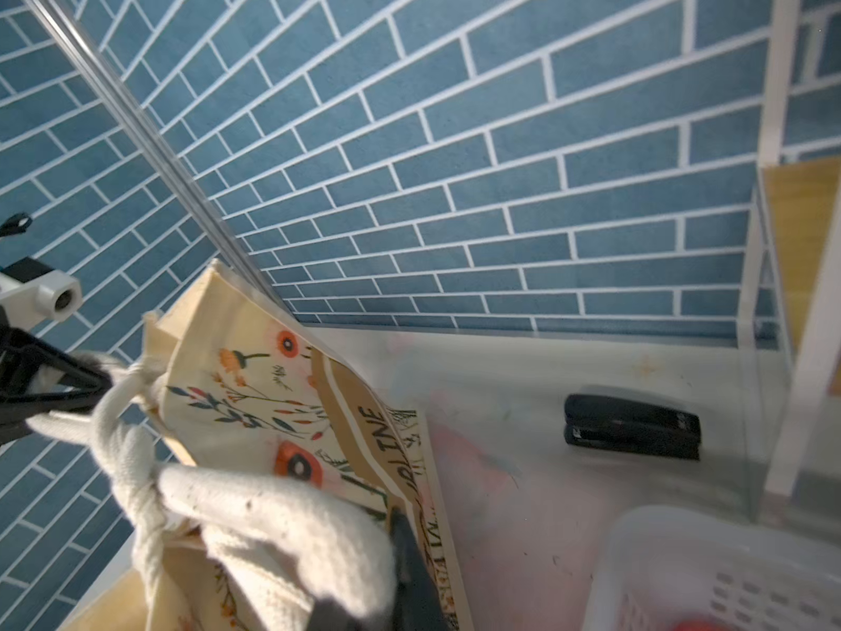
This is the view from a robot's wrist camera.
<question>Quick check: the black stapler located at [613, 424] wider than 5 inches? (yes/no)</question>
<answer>no</answer>
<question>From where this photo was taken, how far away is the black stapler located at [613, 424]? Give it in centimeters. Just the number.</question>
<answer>32.6</answer>
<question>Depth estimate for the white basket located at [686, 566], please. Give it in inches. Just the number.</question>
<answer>8.2</answer>
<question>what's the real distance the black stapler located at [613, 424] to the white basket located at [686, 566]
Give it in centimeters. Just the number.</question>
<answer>13.3</answer>
